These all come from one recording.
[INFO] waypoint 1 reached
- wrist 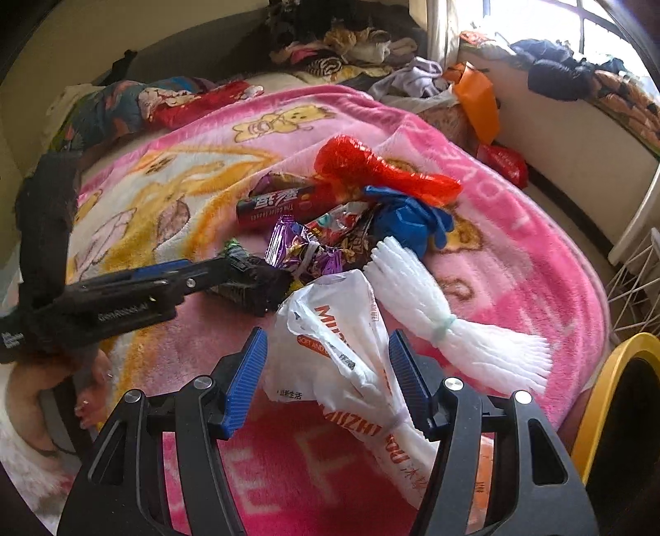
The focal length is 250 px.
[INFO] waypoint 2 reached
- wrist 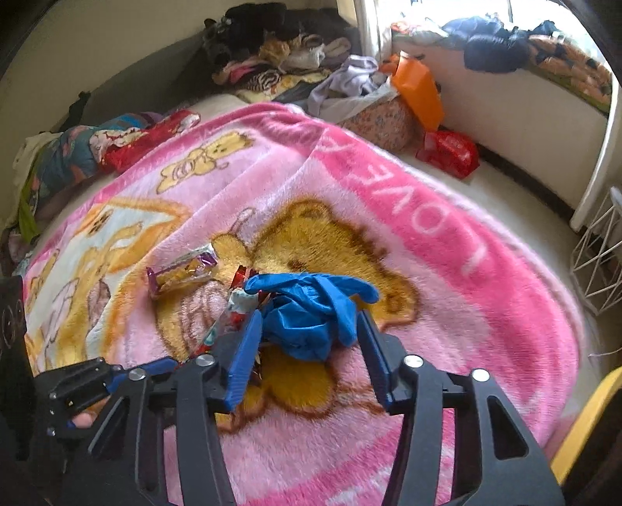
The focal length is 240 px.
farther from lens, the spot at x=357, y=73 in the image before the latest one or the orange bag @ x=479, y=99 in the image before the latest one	spot at x=357, y=73 in the image before the latest one
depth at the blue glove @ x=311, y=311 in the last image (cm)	13.2
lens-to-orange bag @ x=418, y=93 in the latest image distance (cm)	93.1
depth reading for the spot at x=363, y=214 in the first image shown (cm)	21.2
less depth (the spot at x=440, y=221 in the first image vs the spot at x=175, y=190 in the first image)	spot at x=440, y=221 in the first image
